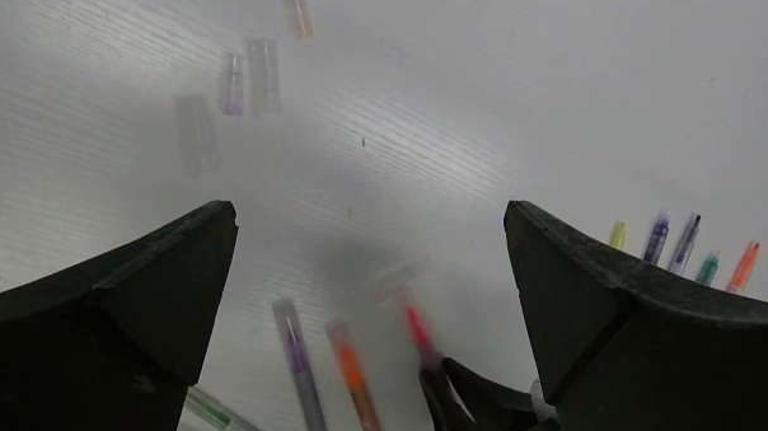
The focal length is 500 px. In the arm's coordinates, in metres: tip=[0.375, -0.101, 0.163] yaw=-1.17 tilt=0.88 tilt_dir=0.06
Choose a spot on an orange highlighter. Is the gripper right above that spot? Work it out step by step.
Orange highlighter: pixel (336, 329)
Spot straight below the gripper: (282, 166)
Offset right in the image ≈ 0.032 m
Offset up in the image ≈ -0.105 m
Image right, in the arm's axes = (cos(yaw), sin(yaw)) = (cos(-1.17), sin(-1.17)) = (0.390, -0.921)
Image up, in the arm's axes = (-sin(yaw), cos(yaw)) = (0.921, 0.390)
Move = offset right * image right + offset up * image up = 0.032 * (0.390, -0.921) + (-0.105) * (0.921, 0.390) = (-0.084, -0.070) m
New position = tip + move = (0.375, -0.101) + (-0.084, -0.070) = (0.291, -0.171) m
Distance to move = sqrt((-0.084)^2 + (-0.070)^2) = 0.109 m
Lined up (within 0.02 m)? 0.109 >= 0.02, so no
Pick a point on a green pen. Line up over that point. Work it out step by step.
Green pen: pixel (708, 270)
Spot straight below the gripper: (282, 166)
Offset right in the image ≈ 0.366 m
Offset up in the image ≈ -0.106 m
Image right, in the arm's axes = (cos(yaw), sin(yaw)) = (cos(-1.17), sin(-1.17)) = (0.390, -0.921)
Image up, in the arm's axes = (-sin(yaw), cos(yaw)) = (0.921, 0.390)
Move = offset right * image right + offset up * image up = 0.366 * (0.390, -0.921) + (-0.106) * (0.921, 0.390) = (0.045, -0.378) m
New position = tip + move = (0.375, -0.101) + (0.045, -0.378) = (0.420, -0.479) m
Distance to move = sqrt(0.045^2 + (-0.378)^2) = 0.381 m
Already lined up (within 0.02 m)? 0.381 >= 0.02, so no
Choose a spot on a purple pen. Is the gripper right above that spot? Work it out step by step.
Purple pen: pixel (285, 310)
Spot straight below the gripper: (282, 166)
Offset right in the image ≈ 0.001 m
Offset up in the image ≈ -0.087 m
Image right, in the arm's axes = (cos(yaw), sin(yaw)) = (cos(-1.17), sin(-1.17)) = (0.390, -0.921)
Image up, in the arm's axes = (-sin(yaw), cos(yaw)) = (0.921, 0.390)
Move = offset right * image right + offset up * image up = 0.001 * (0.390, -0.921) + (-0.087) * (0.921, 0.390) = (-0.080, -0.035) m
New position = tip + move = (0.375, -0.101) + (-0.080, -0.035) = (0.295, -0.136) m
Distance to move = sqrt((-0.080)^2 + (-0.035)^2) = 0.087 m
Lined up (within 0.02 m)? 0.087 >= 0.02, so no
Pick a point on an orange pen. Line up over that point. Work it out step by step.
Orange pen: pixel (736, 282)
Spot straight below the gripper: (282, 166)
Offset right in the image ≈ 0.407 m
Offset up in the image ≈ -0.124 m
Image right, in the arm's axes = (cos(yaw), sin(yaw)) = (cos(-1.17), sin(-1.17)) = (0.390, -0.921)
Image up, in the arm's axes = (-sin(yaw), cos(yaw)) = (0.921, 0.390)
Move = offset right * image right + offset up * image up = 0.407 * (0.390, -0.921) + (-0.124) * (0.921, 0.390) = (0.045, -0.423) m
New position = tip + move = (0.375, -0.101) + (0.045, -0.423) = (0.420, -0.524) m
Distance to move = sqrt(0.045^2 + (-0.423)^2) = 0.425 m
Already lined up (within 0.02 m)? 0.425 >= 0.02, so no
